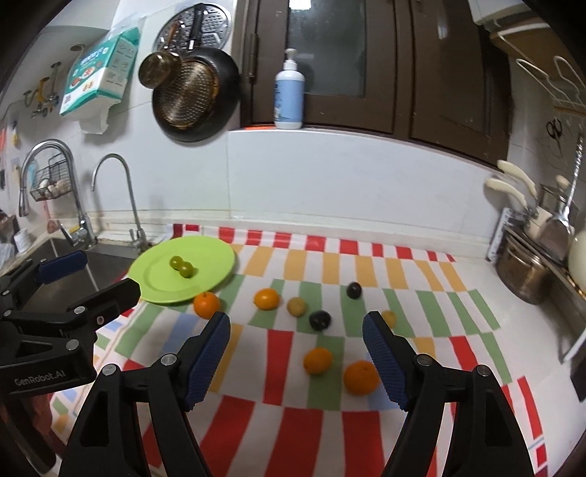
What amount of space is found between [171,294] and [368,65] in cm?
62.0

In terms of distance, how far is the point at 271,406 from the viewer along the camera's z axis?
200 mm

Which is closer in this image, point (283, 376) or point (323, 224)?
point (283, 376)

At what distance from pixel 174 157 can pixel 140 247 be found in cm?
23.2

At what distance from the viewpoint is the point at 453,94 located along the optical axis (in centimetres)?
35.9

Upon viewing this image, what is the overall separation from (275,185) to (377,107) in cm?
30.3

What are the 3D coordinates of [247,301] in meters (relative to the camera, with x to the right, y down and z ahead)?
(-0.076, 0.076, 0.342)

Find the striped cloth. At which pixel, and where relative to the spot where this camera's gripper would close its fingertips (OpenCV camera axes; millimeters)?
[286, 422], offset (-12, 137, 54)

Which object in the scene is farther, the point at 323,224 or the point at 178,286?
the point at 323,224

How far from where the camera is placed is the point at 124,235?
52.5cm

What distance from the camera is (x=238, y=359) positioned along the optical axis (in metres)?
0.249

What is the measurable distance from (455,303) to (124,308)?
471mm

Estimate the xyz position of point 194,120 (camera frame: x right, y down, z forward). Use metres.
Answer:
(-0.207, -0.268, 0.369)

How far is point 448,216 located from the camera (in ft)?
1.522

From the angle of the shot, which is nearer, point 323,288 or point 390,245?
point 323,288

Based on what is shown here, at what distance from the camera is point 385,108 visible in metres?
0.416

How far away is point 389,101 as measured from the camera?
40.6 cm

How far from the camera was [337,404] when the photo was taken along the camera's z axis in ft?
0.666
